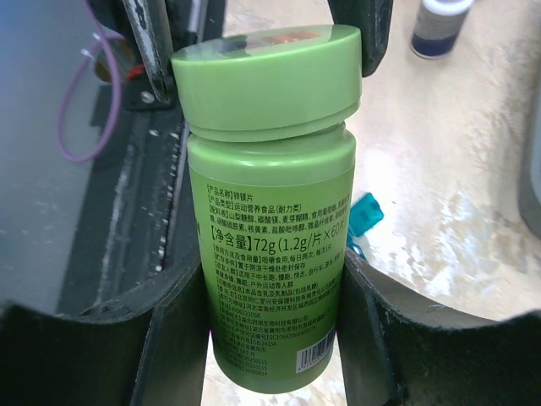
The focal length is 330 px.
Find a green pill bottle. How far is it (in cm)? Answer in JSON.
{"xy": [269, 96], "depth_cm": 7.1}
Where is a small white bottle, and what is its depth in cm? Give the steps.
Position in the image: (440, 17)
Edge pixels: (416, 21), (459, 31)
Size in the image = sqrt((459 - 416)**2 + (31 - 21)**2) = 44 px
Actual size ~ 4.7 cm
Depth = focal length * actual size / size in the image = 330 * 4.7 / 44 = 35.2 cm
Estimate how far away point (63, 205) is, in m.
0.40
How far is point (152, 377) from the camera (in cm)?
6.8
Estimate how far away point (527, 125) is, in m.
0.34
